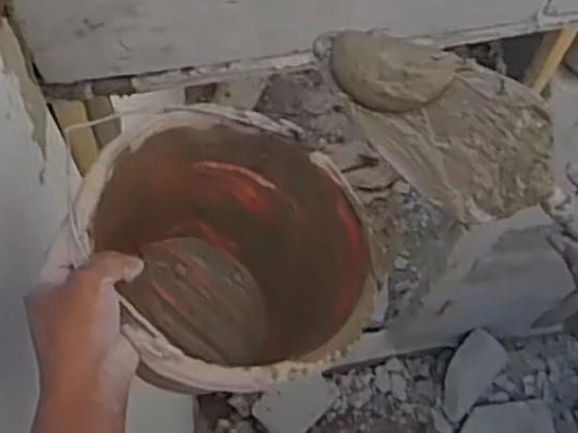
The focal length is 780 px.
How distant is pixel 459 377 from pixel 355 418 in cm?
39.8

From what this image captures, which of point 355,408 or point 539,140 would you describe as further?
point 355,408

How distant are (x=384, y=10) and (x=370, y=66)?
1.316ft

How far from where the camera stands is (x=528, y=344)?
2.78 metres

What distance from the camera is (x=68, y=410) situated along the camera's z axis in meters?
0.49

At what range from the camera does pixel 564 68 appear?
1.14m

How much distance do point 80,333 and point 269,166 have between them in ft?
0.86

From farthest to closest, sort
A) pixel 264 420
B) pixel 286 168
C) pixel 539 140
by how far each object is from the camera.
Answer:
pixel 264 420 → pixel 286 168 → pixel 539 140

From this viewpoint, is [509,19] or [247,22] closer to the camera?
[247,22]

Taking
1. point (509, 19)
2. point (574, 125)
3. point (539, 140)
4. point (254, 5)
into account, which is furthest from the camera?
point (574, 125)

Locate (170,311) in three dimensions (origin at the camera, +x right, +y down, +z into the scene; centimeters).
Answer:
(-11.0, 8.8, 72.8)

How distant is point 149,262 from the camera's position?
2.466 ft

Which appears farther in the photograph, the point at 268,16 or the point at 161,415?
the point at 161,415

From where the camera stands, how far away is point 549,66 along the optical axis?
110.7 cm

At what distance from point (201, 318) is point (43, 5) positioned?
366mm

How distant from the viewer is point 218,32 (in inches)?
33.55

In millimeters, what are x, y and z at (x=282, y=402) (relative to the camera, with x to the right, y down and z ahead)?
(-22, 650, 2721)

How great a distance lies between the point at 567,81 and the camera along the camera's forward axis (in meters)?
1.16

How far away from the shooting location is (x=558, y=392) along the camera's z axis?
2749 mm

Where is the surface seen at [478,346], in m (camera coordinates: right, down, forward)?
(0.677, 0.467, 2.789)

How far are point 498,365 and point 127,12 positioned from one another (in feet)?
7.54

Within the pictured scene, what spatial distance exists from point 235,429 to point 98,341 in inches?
91.10

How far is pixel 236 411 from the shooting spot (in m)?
2.71
